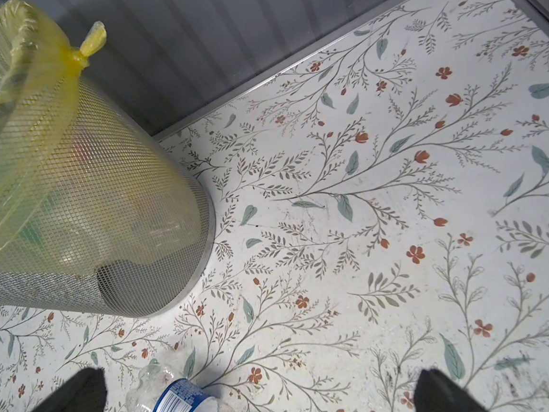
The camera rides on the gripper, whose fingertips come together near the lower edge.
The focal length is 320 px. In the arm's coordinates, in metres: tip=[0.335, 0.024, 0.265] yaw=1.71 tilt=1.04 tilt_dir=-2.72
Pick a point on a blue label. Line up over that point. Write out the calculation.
Blue label: pixel (183, 396)
Where the gripper would land: (384, 394)
Offset right in the image ≈ -0.192 m
Offset up in the image ≈ -0.001 m
Image right, in the arm's axes = (cos(yaw), sin(yaw)) = (cos(1.71), sin(1.71)) = (-0.139, 0.990)
Image up, in the arm's axes = (-sin(yaw), cos(yaw)) = (-0.990, -0.139)
Move = offset right * image right + offset up * image up = -0.192 * (-0.139, 0.990) + (-0.001) * (-0.990, -0.139) = (0.028, -0.190) m
Goal = tip + move = (0.335, 0.024) + (0.028, -0.190) = (0.363, -0.166) m
Length of the move = sqrt(0.028^2 + (-0.190)^2) = 0.192 m
Lined up before the move (within 0.02 m)? 0.192 >= 0.02, so no
